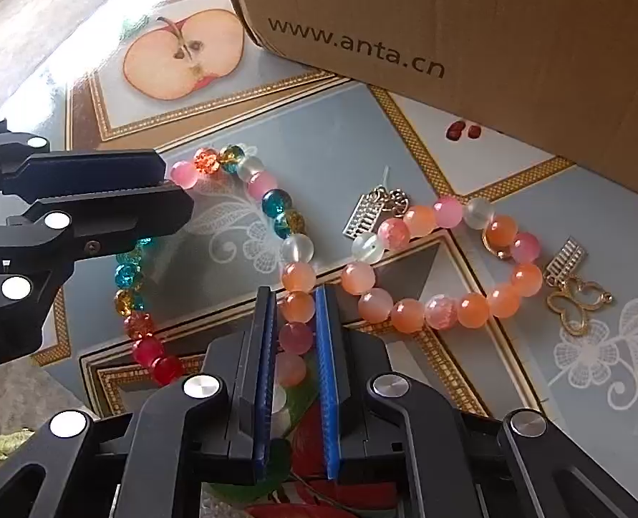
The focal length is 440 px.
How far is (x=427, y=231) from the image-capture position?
12.2 cm

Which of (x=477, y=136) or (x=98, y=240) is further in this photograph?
(x=477, y=136)

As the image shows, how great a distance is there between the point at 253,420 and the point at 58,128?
0.514 feet

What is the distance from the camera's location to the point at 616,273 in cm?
11.0

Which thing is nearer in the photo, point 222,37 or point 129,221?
point 129,221

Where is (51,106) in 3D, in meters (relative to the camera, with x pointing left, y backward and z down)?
(0.125, -0.168, -0.067)

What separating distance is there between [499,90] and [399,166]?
0.041m

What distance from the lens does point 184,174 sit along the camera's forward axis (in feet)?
0.468

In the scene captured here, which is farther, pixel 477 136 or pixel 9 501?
pixel 477 136

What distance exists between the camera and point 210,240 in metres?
0.136

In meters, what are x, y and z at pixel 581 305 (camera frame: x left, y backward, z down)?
(-0.074, -0.108, 0.015)

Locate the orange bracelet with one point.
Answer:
(440, 304)

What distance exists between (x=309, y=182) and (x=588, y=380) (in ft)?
0.334

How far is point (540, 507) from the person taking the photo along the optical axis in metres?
0.052

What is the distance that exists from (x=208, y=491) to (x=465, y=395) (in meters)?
0.071

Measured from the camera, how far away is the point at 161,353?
11.8cm

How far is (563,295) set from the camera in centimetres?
11.1

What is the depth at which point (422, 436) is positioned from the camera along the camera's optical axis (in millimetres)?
69
